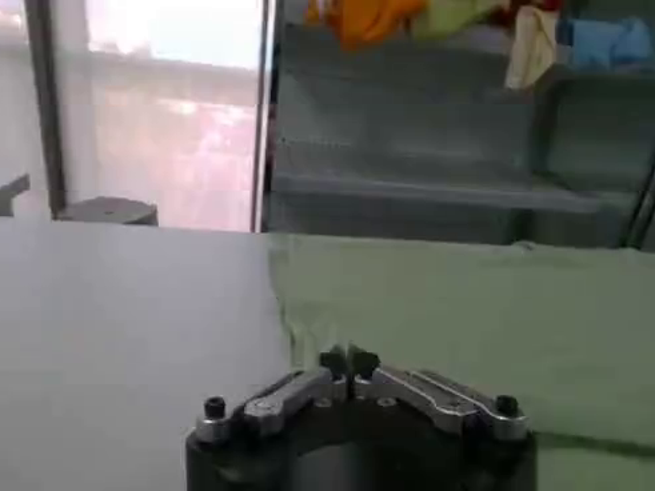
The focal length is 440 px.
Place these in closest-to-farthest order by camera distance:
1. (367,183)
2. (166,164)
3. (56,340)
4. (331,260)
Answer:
(56,340) → (331,260) → (367,183) → (166,164)

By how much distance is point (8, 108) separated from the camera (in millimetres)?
1428

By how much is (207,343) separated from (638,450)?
0.280 metres

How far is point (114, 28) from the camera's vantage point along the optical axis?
1364mm

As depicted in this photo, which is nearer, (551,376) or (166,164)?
(551,376)

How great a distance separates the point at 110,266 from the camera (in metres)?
0.398

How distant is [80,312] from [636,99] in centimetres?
171.2

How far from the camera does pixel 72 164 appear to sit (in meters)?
1.510

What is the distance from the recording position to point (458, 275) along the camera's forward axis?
1.555 ft

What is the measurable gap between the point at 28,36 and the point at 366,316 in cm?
153.6

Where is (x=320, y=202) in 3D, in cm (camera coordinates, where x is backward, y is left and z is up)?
(-143.8, 2.3, 14.1)

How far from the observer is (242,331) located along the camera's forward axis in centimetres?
32.8

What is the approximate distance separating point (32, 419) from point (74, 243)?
0.242 meters

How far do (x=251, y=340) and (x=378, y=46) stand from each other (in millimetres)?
1191

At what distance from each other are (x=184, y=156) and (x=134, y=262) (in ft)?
3.948

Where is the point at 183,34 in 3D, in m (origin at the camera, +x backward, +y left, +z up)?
(-1.379, 0.454, 0.665)

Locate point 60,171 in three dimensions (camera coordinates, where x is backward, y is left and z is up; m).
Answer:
(-1.504, 0.925, 0.257)

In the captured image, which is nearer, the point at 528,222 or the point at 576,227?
the point at 576,227

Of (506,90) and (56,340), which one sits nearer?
(56,340)

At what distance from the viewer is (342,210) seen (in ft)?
4.788

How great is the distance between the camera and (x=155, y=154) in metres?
1.514

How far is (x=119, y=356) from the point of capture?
283mm

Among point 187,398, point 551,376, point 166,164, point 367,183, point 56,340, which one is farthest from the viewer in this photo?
point 166,164
